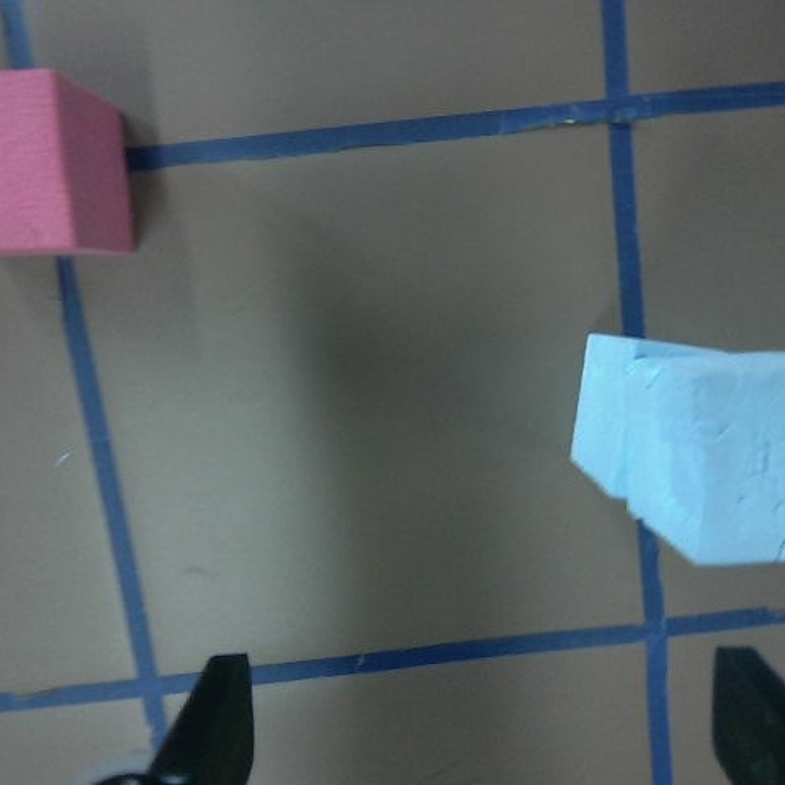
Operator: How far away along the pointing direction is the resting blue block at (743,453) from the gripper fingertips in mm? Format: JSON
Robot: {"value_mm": 92}
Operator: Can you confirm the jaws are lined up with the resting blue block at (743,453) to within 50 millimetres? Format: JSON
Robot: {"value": false}
